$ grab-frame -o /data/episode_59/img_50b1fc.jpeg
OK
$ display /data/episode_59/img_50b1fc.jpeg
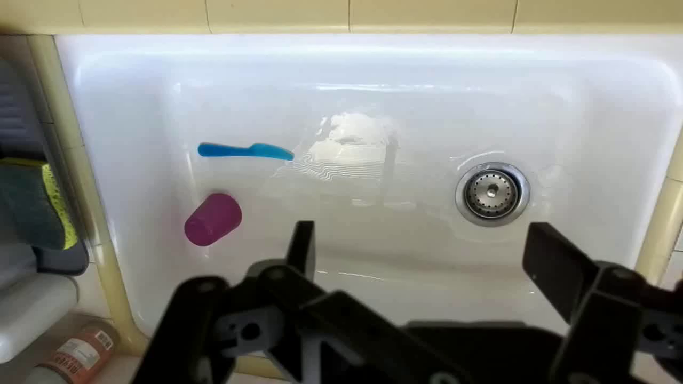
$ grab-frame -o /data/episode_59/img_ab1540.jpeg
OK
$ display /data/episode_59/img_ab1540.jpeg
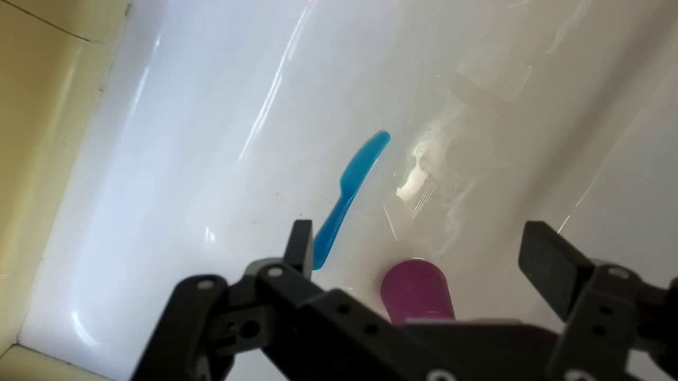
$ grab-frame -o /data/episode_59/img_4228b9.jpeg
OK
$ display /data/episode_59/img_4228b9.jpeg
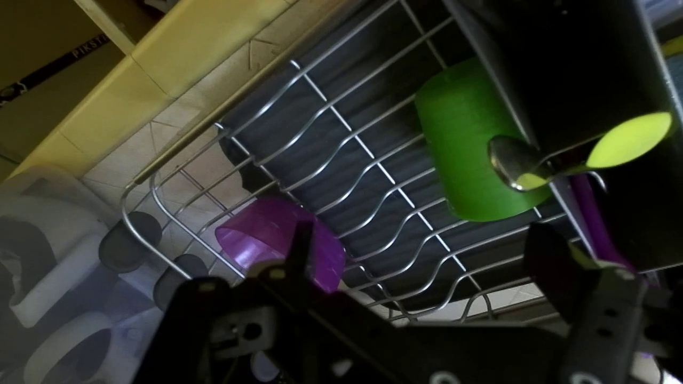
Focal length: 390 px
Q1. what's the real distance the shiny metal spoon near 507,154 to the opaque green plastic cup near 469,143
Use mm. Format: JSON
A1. {"result_mm": 87}

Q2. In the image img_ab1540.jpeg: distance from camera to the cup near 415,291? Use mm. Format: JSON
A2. {"result_mm": 383}

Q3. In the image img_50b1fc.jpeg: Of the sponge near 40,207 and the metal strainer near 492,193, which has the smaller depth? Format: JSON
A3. {"result": "sponge"}

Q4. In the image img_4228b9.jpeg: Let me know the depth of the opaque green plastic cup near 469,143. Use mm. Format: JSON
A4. {"result_mm": 229}

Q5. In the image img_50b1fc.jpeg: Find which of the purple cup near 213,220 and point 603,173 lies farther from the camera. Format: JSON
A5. {"result": "purple cup near 213,220"}

